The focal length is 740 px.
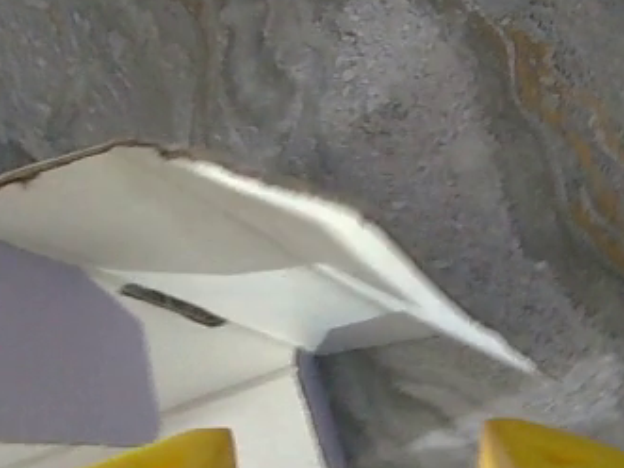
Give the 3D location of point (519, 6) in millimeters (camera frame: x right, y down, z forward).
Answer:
(64, -70, 218)

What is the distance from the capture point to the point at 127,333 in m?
0.155

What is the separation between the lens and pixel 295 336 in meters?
0.220

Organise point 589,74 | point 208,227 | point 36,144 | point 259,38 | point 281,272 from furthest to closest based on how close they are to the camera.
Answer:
point 36,144, point 259,38, point 589,74, point 281,272, point 208,227

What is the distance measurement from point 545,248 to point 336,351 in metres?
0.074

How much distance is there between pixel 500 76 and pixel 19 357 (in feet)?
0.514

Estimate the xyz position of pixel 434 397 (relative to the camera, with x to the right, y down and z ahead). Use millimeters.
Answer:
(38, 49, 226)

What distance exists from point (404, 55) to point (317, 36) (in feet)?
0.102

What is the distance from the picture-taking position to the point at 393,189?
0.762 feet

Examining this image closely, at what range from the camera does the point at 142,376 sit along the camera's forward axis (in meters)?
0.155

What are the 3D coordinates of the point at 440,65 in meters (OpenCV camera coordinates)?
(0.040, -0.053, 0.227)

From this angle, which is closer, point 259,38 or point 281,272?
point 281,272

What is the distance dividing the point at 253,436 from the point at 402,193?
0.094m

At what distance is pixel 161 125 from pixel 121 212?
14.6 cm

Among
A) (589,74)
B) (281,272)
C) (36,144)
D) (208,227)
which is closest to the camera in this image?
(208,227)

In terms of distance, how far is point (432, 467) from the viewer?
0.743 ft

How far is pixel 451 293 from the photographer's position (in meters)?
0.225

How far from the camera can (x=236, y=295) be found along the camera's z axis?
17.2cm

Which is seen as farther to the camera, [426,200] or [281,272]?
[426,200]

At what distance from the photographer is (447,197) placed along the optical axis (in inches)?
8.89

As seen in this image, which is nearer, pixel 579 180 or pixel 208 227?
pixel 208 227

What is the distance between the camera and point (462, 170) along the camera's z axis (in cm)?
22.4

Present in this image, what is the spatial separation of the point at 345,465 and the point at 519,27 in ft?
0.480
